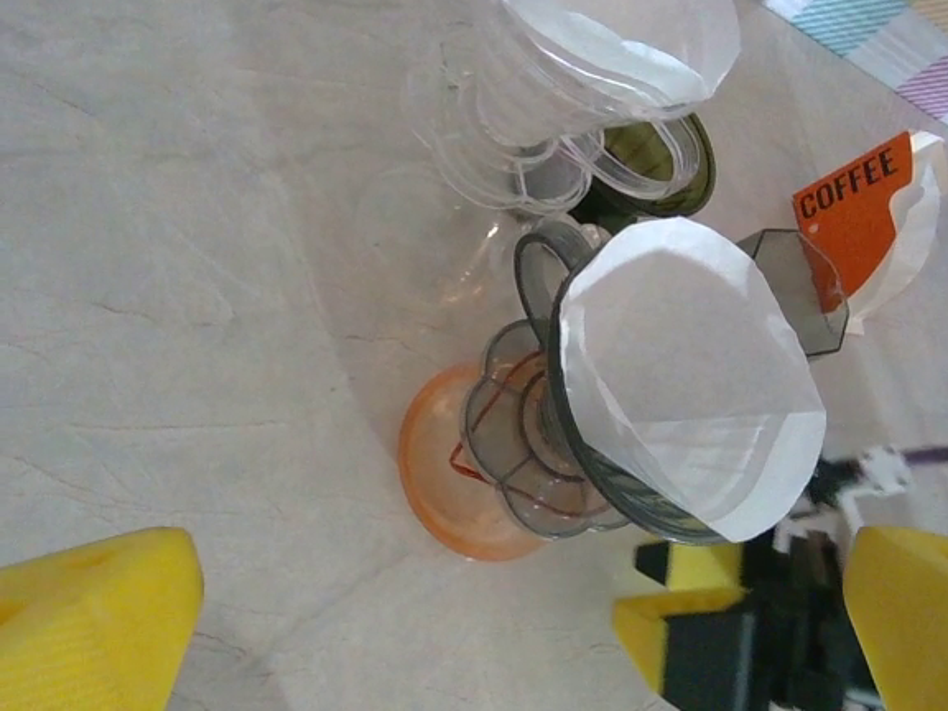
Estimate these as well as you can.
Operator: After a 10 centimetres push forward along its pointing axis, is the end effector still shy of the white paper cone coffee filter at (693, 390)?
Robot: yes
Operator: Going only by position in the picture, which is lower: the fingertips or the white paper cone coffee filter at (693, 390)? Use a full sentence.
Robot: The fingertips are lower in the picture.
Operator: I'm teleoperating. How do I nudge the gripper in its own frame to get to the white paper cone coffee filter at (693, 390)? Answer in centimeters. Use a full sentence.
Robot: Measured from the fingertips in the end effector's frame, the white paper cone coffee filter at (693, 390) lies 6.7 centimetres right, 6.1 centimetres down and 14.3 centimetres forward.
